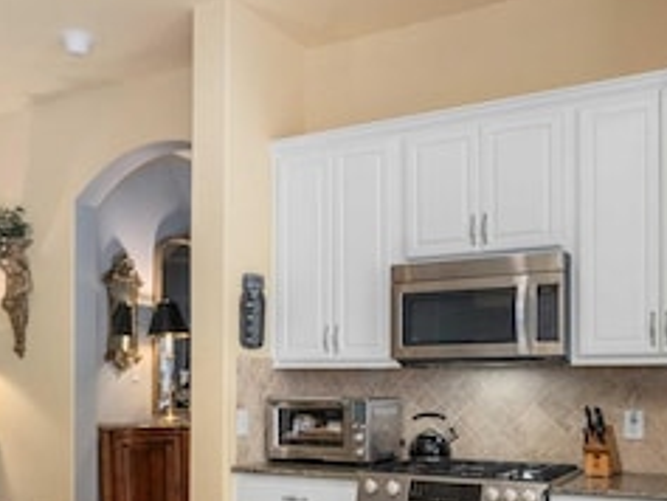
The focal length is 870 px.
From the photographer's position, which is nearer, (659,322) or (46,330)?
(659,322)

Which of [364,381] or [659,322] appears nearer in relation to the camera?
[659,322]

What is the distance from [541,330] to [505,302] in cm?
19

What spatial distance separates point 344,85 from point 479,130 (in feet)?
3.59

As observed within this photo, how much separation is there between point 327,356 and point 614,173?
1461mm

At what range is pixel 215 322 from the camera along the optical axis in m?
3.94

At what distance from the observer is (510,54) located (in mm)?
4188

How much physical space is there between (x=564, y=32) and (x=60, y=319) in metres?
3.30

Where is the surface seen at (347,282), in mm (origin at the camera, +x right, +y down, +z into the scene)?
(65, 161, 3977)

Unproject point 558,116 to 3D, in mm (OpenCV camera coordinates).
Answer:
(892, -511, 3560)

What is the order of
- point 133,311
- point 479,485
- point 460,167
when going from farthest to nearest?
1. point 133,311
2. point 460,167
3. point 479,485

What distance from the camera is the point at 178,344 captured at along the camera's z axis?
258 inches

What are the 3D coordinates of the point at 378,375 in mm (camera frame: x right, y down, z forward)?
(223, 627, 4233)

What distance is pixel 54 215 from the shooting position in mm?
5437

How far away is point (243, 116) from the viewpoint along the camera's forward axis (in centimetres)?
413

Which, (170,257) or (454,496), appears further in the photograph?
(170,257)

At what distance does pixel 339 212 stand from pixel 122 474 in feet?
8.18

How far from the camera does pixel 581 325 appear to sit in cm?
341

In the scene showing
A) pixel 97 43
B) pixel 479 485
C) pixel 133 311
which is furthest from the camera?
pixel 133 311

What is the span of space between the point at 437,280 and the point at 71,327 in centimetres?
264

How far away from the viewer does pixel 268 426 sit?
13.4 feet

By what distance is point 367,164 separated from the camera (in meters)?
3.99

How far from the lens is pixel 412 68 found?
4431 mm
